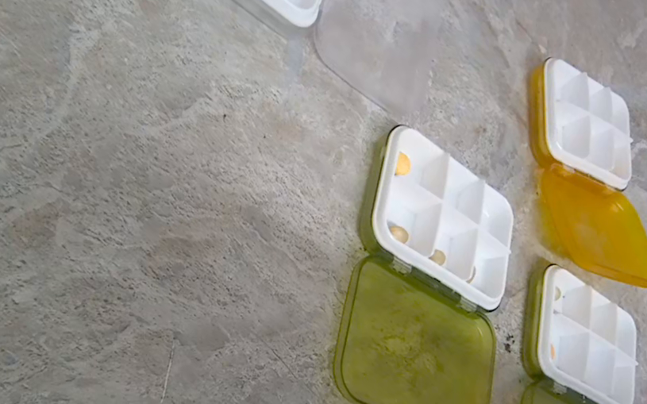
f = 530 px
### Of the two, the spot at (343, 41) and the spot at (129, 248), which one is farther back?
the spot at (343, 41)

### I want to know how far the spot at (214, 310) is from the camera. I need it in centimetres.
20.7 cm

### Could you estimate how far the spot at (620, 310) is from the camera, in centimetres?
35.3 cm

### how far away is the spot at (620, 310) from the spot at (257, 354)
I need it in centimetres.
25.9 cm

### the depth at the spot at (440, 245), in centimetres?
27.4 cm

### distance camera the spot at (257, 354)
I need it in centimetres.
21.2 cm

